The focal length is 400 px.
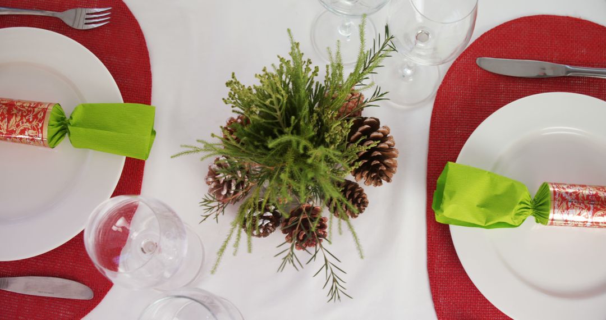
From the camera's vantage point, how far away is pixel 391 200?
28.0 inches

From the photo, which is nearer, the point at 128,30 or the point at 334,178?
the point at 334,178

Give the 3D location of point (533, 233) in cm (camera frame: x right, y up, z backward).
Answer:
(39, -12, -67)

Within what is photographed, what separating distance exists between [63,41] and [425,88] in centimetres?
65

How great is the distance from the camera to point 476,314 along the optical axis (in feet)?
2.23

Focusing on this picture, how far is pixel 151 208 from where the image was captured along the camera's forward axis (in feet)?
1.93

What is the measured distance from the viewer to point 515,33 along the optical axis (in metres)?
0.73

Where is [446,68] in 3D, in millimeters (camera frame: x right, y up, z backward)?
(271, 173, -747)

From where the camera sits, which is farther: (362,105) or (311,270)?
(311,270)

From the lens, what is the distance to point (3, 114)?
67cm

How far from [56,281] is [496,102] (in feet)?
2.76

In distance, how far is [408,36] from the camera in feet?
2.07

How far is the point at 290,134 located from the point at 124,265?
1.28 feet

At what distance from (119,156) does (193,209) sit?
0.51 feet

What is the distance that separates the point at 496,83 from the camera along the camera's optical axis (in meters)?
0.72

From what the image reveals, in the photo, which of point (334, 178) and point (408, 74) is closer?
point (334, 178)

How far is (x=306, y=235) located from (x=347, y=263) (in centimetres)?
12

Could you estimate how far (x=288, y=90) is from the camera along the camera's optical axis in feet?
1.74

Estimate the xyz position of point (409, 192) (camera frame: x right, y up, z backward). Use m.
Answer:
(0.19, -0.06, -0.71)

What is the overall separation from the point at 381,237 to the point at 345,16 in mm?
386

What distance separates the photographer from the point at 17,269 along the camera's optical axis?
0.70 meters
